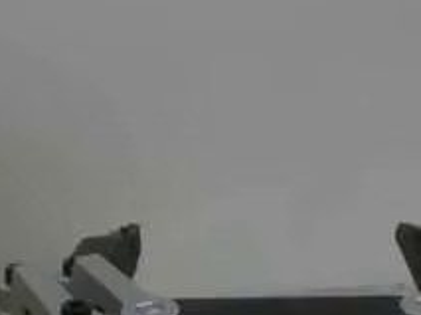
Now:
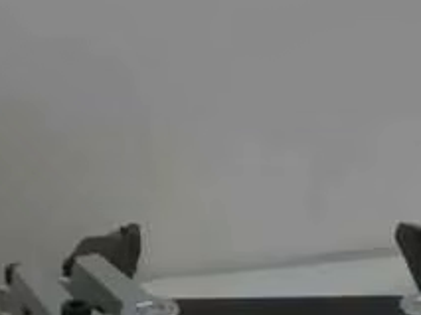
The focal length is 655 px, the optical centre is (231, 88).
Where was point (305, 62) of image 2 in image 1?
[294, 90]
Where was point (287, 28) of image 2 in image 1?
[277, 55]
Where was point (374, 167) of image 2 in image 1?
[362, 200]
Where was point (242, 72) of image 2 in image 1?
[229, 98]
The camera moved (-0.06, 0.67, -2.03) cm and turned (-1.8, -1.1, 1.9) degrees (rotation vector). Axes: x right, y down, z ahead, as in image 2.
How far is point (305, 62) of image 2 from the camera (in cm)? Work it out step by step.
Match in image 1: (294, 90)
Lens distortion: small
Corrected for the turn = (294, 90) rotated by (1.8, 1.1, -1.9) degrees = (306, 67)
Shift in y = 67 - 62 = 5 px, too small to triangulate
Depth ≈ 73.0 cm
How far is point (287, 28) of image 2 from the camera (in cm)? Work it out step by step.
Match in image 1: (277, 55)
Lens distortion: small
Corrected for the turn = (277, 55) rotated by (1.8, 1.1, -1.9) degrees = (288, 33)
Shift in y = 33 - 28 = 5 px, too small to triangulate
Depth ≈ 72.8 cm
